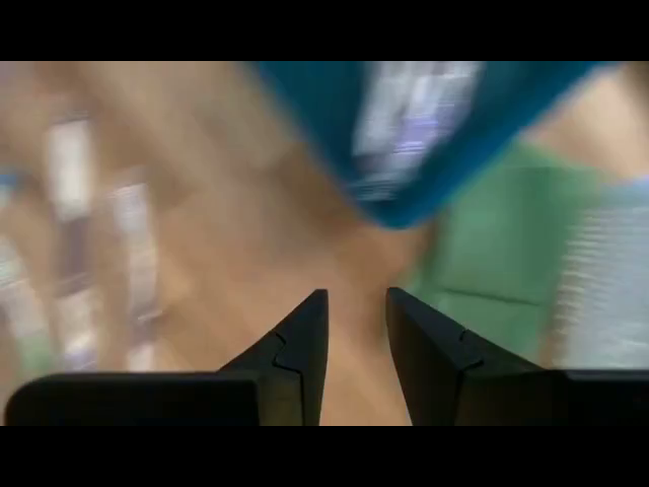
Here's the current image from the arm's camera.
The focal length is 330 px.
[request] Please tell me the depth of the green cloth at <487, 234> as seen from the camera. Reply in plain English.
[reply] From the lens, the green cloth at <487, 234> is about 8.9 in away.
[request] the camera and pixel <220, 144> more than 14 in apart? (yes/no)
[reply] No
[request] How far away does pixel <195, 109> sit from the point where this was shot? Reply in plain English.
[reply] Pixel <195, 109> is at a depth of 8.5 in.
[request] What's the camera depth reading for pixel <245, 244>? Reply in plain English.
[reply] Looking through the camera, pixel <245, 244> is about 8.8 in away.
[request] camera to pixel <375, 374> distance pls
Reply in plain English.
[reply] Along the camera's viewing axis, pixel <375, 374> is 9.3 in out.
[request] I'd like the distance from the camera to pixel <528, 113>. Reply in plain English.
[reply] Pixel <528, 113> is at a depth of 6.9 in.
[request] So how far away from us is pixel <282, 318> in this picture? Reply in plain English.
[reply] From the viewpoint of this photo, pixel <282, 318> is 9.0 in away.
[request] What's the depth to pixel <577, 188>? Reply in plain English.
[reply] From the viewpoint of this photo, pixel <577, 188> is 9.1 in away.
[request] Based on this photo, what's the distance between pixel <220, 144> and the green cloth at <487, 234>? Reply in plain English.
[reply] Straight-line distance, pixel <220, 144> to the green cloth at <487, 234>: 7.5 in.
